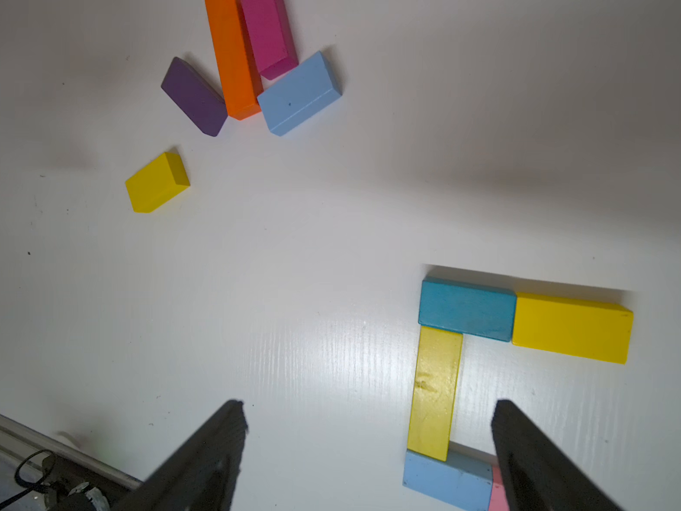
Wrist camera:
gripper-frame in-plane fingertip move to the light blue corner block at pixel <457, 480>: Right: 6.6 centimetres, down: 13.6 centimetres
forward reach from the fingertips to the yellow block at pixel <440, 343>: 9.2 centimetres
end effector lateral offset to the pink block at pixel <267, 20>: Left: 7.6 centimetres
